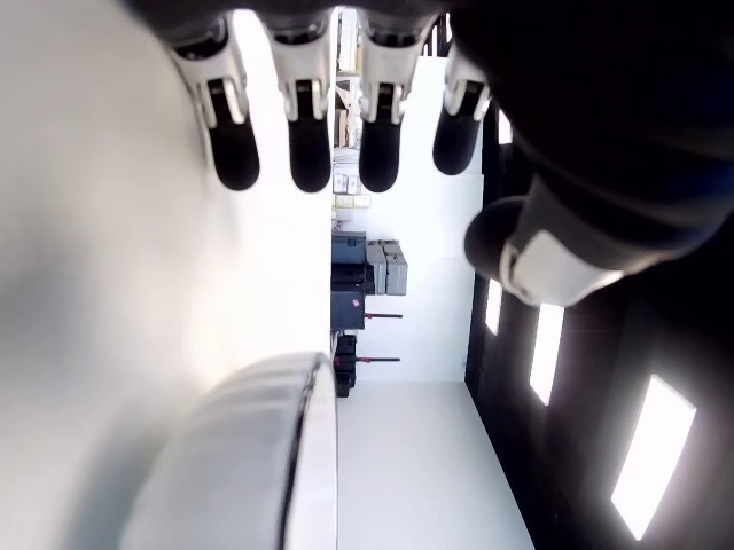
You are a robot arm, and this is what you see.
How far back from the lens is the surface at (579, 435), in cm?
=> 184.1 cm.
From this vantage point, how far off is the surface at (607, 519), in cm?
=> 150.6 cm.
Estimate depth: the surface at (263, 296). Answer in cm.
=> 21.2 cm.
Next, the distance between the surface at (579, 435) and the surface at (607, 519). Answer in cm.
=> 43.2 cm.
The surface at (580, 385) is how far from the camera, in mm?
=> 1915 mm.
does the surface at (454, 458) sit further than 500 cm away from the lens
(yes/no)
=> No.
